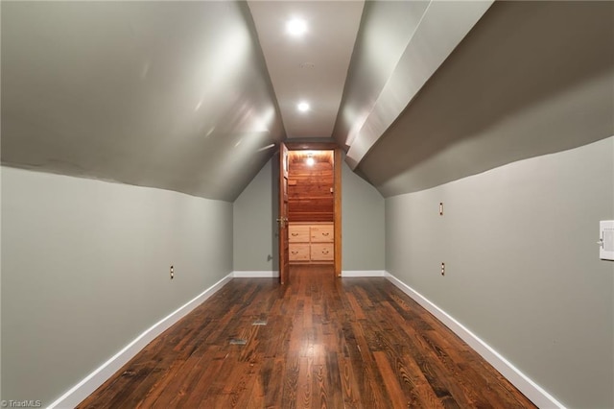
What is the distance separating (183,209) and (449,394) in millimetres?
2704

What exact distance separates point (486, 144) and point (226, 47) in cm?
161

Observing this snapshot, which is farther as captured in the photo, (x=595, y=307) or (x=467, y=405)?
(x=467, y=405)

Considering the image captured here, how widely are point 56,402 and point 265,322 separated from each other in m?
1.84

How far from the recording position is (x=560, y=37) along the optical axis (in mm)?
1262

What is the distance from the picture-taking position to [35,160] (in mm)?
1636

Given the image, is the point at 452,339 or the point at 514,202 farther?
the point at 452,339

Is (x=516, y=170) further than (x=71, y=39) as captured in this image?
Yes

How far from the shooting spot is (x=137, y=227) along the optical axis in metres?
2.70

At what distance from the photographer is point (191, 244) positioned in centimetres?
395

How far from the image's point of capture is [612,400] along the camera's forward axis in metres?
1.46

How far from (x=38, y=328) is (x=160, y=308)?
143 cm

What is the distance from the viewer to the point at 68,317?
1.91 m

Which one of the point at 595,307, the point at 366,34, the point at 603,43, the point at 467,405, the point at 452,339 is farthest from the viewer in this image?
the point at 452,339

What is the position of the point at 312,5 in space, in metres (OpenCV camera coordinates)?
(0.03, -1.13, 2.22)

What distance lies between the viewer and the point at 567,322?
1705 mm

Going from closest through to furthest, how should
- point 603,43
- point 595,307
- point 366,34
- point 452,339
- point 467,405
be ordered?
point 603,43 → point 595,307 → point 467,405 → point 366,34 → point 452,339

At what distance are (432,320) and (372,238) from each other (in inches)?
104

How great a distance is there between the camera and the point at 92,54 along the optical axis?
1439 millimetres

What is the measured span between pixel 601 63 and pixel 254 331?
2.76 metres

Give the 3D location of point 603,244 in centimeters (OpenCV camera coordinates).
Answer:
(113, 15, 150)

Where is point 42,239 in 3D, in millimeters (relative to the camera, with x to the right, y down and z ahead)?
(-1175, 156, 1740)

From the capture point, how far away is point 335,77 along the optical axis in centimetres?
340
